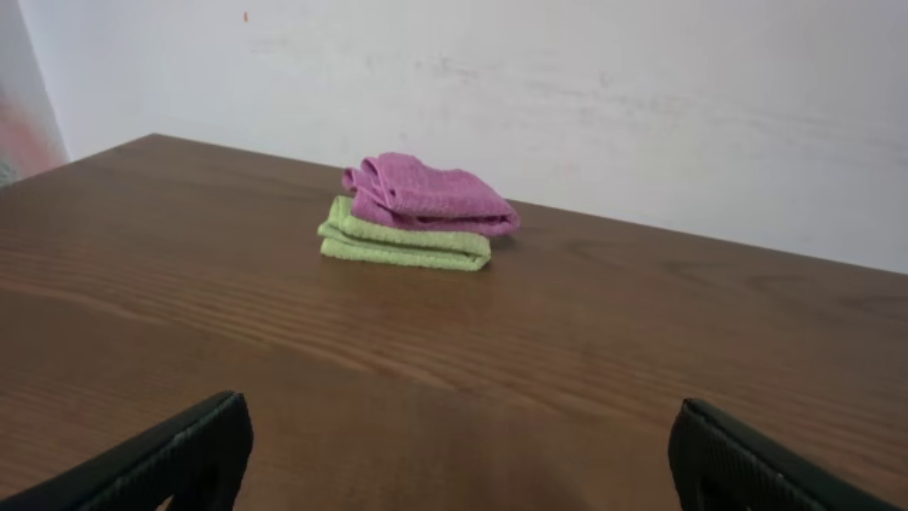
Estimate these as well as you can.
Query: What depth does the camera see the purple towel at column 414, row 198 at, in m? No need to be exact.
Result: 0.42 m
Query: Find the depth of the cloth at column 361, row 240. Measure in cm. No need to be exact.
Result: 44 cm
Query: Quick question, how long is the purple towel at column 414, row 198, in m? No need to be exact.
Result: 0.17 m
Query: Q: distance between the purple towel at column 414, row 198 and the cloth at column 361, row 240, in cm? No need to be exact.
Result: 7 cm
